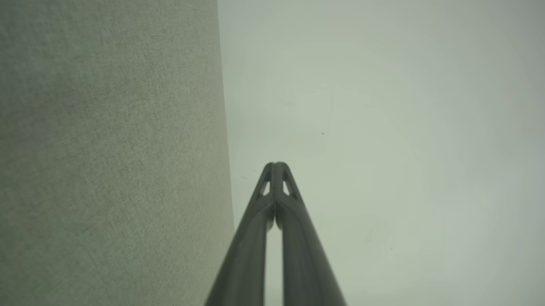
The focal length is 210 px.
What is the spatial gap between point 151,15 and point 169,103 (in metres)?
0.063

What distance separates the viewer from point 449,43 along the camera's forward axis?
45.6cm

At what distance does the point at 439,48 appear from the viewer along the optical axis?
46.6 centimetres

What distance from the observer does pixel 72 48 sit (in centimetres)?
9.7

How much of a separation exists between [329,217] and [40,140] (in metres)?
0.772

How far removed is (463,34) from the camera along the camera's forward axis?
0.438 metres

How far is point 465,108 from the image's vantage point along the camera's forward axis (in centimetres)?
50.7

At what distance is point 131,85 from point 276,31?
0.446 m

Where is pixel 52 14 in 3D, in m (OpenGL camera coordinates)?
(-0.097, 0.059, -0.086)

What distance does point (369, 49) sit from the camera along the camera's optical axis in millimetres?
492

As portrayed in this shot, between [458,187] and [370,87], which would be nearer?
[370,87]

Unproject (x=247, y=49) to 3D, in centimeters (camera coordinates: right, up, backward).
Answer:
(-5.8, 24.3, -52.5)

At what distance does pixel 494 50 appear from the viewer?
42.7 cm

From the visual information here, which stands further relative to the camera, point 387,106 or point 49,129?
point 387,106

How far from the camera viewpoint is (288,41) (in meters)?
0.506

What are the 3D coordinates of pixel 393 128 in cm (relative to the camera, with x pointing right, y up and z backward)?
(33.7, 4.8, -57.1)

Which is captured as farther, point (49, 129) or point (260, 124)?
point (260, 124)

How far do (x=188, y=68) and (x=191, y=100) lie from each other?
0.030 meters

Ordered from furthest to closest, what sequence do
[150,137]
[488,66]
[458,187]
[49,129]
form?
[458,187]
[488,66]
[150,137]
[49,129]

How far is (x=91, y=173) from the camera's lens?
0.116 m

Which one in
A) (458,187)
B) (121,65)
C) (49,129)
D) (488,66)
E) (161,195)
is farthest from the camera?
(458,187)

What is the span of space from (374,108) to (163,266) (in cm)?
56.6

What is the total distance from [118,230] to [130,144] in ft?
0.193
